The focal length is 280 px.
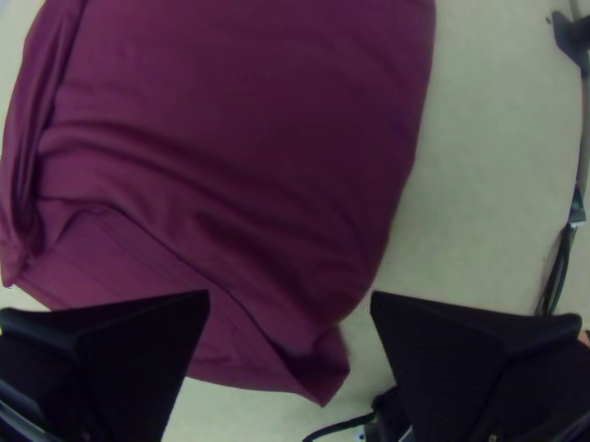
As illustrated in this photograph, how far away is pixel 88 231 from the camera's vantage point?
18.1 cm

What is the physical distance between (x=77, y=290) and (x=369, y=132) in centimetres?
26.8

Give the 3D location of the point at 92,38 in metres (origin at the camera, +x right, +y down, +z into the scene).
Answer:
(-0.168, -0.155, 0.153)

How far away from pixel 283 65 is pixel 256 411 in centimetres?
26.1

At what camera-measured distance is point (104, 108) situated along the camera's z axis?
0.532ft

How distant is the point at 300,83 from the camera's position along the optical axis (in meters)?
0.151

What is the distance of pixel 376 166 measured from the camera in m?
0.156

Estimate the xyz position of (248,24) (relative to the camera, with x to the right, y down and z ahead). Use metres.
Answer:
(-0.028, -0.124, 0.146)

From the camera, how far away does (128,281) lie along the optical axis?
18.6cm

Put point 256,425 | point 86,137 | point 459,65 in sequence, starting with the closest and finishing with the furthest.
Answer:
point 459,65
point 86,137
point 256,425

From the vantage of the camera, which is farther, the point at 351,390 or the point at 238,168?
the point at 351,390

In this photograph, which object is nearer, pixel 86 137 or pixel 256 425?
pixel 86 137

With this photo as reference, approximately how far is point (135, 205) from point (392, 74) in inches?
7.30

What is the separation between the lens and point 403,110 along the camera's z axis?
0.149 metres

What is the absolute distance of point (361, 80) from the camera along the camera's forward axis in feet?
0.483

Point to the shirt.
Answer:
(244, 148)

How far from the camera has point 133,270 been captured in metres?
0.184

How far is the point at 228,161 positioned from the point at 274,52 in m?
0.073
